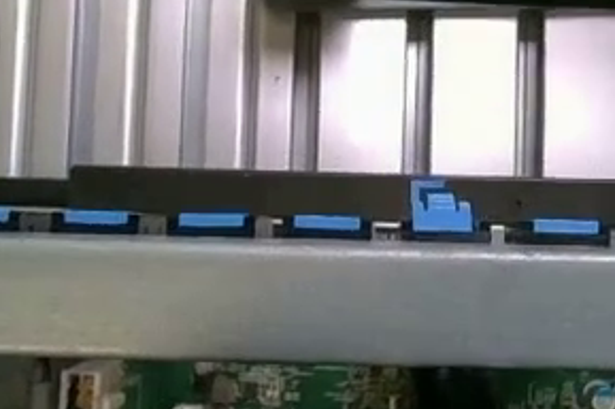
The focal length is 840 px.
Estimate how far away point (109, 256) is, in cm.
12.1
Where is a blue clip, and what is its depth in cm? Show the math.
Pixel: (439, 214)
Edges: (411, 206), (469, 206)
Apparent size = 469 - 411 = 58 px
True size ~ 1.1 cm
Depth = focal length * true size / apparent size = 840 * 1.1 / 58 = 15.9 cm
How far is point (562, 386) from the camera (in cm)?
26.9
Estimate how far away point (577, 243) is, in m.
0.136
